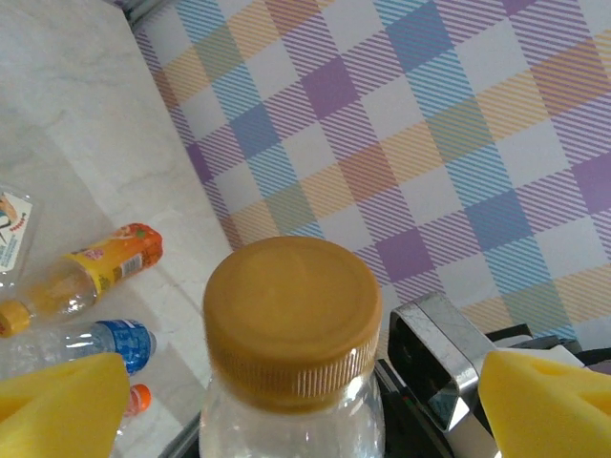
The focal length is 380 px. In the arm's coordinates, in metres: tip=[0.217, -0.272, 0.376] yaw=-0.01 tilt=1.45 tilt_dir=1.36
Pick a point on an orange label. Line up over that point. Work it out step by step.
Orange label: pixel (95, 272)
Going straight down, the gripper lands: left of the picture
Error right in the picture ~ 0.055 m
Error up in the picture ~ 0.225 m
Picture right, in the arm's axes = (cos(yaw), sin(yaw)) = (cos(-0.01), sin(-0.01)) = (1.000, -0.010)
Picture up, in the arm's axes = (-sin(yaw), cos(yaw)) = (0.010, 1.000)
Move = error right * picture right + error up * picture up = 0.055 * (1.000, -0.010) + 0.225 * (0.010, 1.000) = (0.057, 0.224) m
New position = tip + move = (0.217, -0.272) + (0.057, 0.224) = (0.274, -0.048) m
Length of the move = sqrt(0.057**2 + 0.224**2) = 0.231 m
Already lined up (within 0.02 m)? 0.231 >= 0.02, so no
